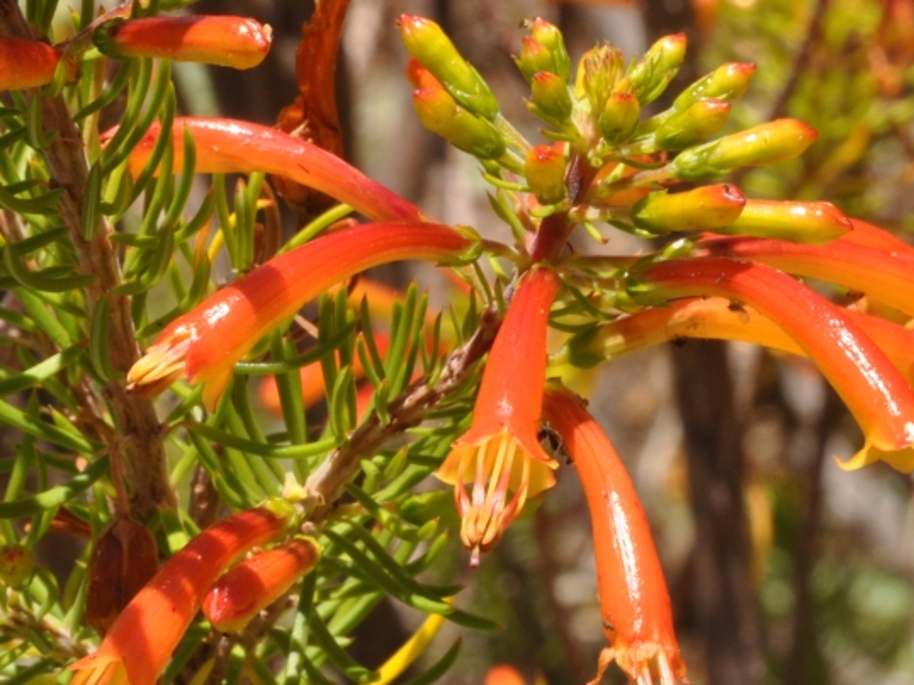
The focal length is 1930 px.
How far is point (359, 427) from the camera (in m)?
0.152
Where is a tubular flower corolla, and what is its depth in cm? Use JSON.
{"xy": [634, 595], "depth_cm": 13.9}
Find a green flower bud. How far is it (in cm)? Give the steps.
Position in the image: (746, 148)
Edge pixels: (673, 169), (816, 131)
Span in pixels = sqrt((816 - 673)^2 + (169 - 131)^2) = 148 px
Real span: about 1.1 cm
Depth = focal length * real span / span in pixels = 1930 * 1.1 / 148 = 14.3 cm
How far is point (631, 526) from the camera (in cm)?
14.1
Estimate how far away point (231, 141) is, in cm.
15.0
